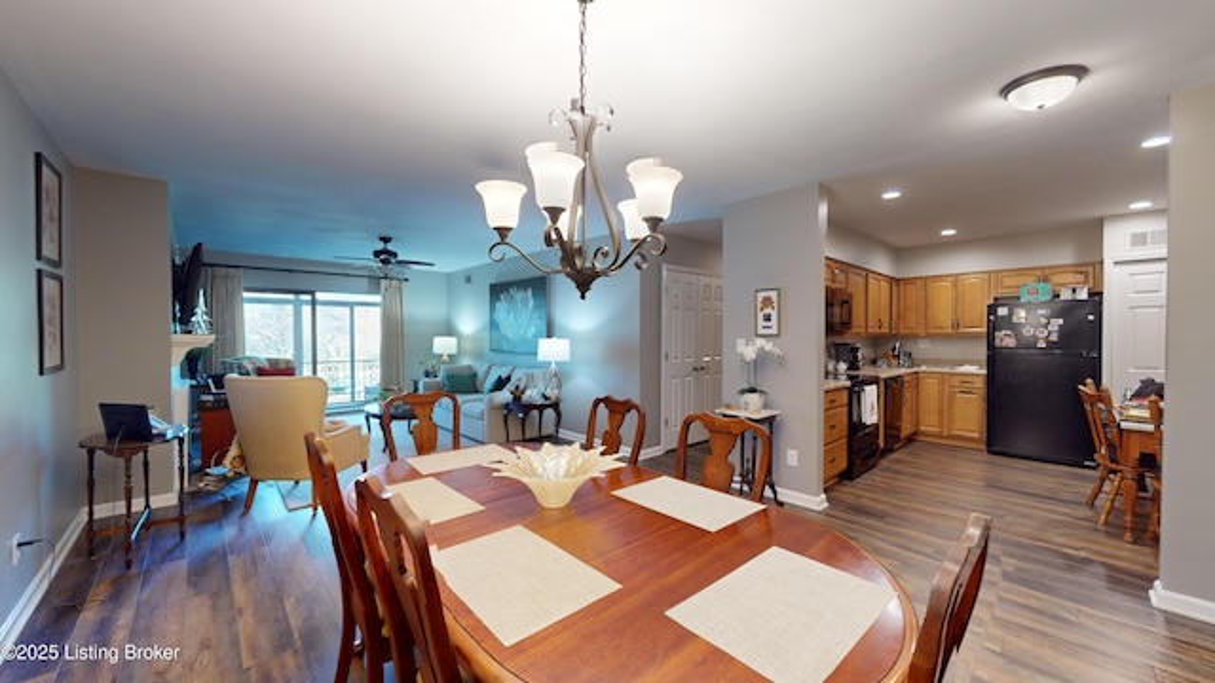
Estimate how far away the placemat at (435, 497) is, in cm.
172.5
